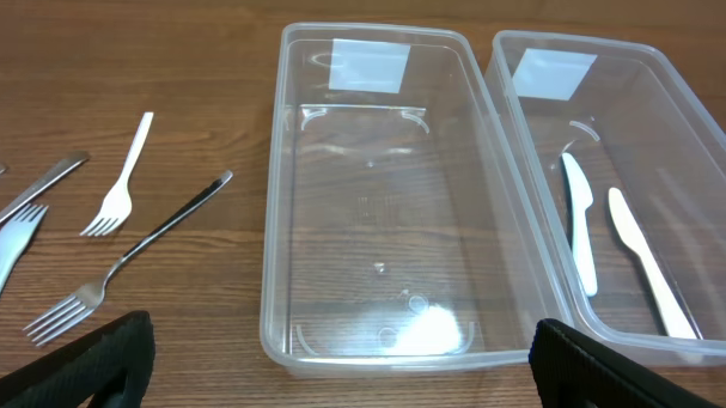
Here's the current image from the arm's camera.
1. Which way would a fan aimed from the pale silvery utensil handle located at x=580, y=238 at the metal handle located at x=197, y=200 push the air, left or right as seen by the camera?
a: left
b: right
a
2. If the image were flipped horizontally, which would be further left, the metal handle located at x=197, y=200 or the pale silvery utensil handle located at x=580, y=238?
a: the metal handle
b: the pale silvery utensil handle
b
